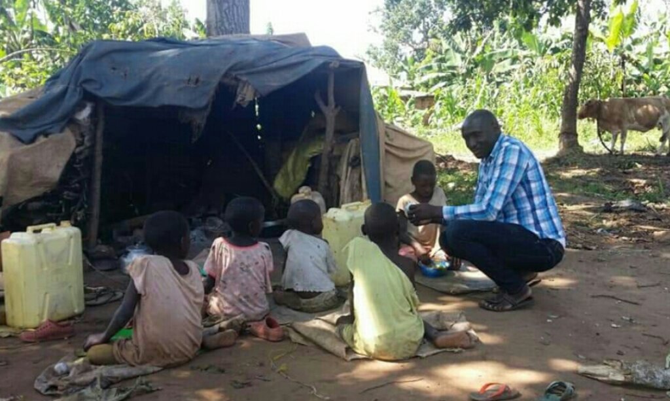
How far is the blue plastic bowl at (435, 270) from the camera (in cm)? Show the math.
Endpoints: (419, 268), (448, 266)
Actual size ≈ 23.7 cm
Size in the image = √((448 - 419)² + (268 - 266)²) = 29 px
Focal length ≈ 680 px
Depth = focal length · actual size / size in the image = 680 · 23.7 / 29 = 555.7 cm
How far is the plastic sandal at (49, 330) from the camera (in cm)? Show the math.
Endpoints: (19, 334), (74, 327)
Actual size ≈ 32.8 cm
Size in the image = √((74 - 19)² + (334 - 327)²) = 55 px
Depth = focal length · actual size / size in the image = 680 · 32.8 / 55 = 405.5 cm
